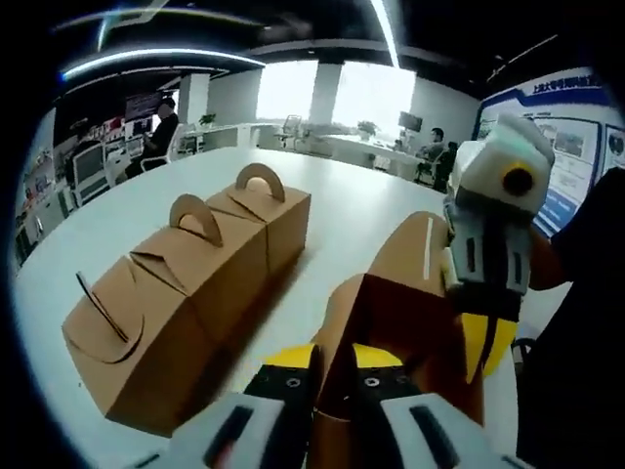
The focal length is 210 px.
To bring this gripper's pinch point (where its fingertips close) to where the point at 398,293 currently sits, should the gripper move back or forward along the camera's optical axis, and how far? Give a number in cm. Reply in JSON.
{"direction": "forward", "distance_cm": 2.2}

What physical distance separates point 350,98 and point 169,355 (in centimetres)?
462.8

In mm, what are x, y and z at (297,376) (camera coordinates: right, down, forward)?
(-13, 53, 75)

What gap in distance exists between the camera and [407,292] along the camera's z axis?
14.3 cm

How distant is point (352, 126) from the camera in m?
3.699

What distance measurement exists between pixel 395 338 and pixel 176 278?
17.9cm

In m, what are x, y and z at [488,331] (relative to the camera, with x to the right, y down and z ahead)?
(0.105, 0.052, 0.097)

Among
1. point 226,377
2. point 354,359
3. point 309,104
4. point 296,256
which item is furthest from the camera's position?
point 309,104

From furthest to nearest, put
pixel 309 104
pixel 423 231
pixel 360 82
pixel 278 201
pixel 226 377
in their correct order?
1. pixel 309 104
2. pixel 360 82
3. pixel 278 201
4. pixel 423 231
5. pixel 226 377

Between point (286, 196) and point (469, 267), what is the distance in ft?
0.649

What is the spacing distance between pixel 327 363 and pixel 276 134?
185.11 inches

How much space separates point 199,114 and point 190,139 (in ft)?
5.494

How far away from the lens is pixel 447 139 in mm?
3191

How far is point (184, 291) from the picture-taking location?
0.337 feet

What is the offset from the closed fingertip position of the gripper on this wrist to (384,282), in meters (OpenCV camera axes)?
(0.043, -0.028, 0.022)

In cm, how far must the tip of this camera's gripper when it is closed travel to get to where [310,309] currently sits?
8.9

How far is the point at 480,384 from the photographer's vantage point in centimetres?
8.1

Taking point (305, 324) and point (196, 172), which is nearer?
point (305, 324)

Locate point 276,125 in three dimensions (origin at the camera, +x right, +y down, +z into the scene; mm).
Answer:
(-1117, -2749, 3770)

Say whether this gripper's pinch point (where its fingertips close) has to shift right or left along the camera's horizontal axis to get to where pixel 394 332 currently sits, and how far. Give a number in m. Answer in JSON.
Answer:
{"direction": "right", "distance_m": 0.060}

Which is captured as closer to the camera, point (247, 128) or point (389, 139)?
point (247, 128)

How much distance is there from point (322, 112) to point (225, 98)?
8.482 ft

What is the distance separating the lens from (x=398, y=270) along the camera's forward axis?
0.150m

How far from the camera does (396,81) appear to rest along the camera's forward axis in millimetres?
2882

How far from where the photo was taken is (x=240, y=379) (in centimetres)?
13.6

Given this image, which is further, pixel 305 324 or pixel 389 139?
pixel 389 139

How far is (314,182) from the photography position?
551mm
